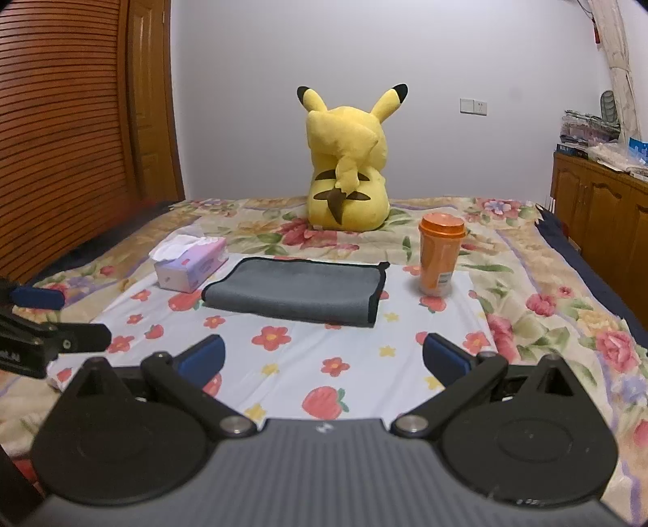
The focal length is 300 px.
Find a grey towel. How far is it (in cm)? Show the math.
Location: (293, 290)
Edges: (204, 288), (380, 294)
Span in the image = √((380 − 204)² + (294 − 288)²) = 176 px
Real span ≈ 31.1 cm
Distance from the camera = focal length × real span / span in the image = 300 × 31.1 / 176 = 53.0 cm
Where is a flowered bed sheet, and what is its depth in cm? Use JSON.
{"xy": [538, 308], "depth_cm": 48.6}
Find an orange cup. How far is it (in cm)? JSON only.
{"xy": [442, 231], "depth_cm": 46.3}
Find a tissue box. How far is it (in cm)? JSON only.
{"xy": [183, 273], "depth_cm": 53.2}
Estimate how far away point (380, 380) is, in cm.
35.5
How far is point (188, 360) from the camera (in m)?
0.10
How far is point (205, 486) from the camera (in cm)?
3.7
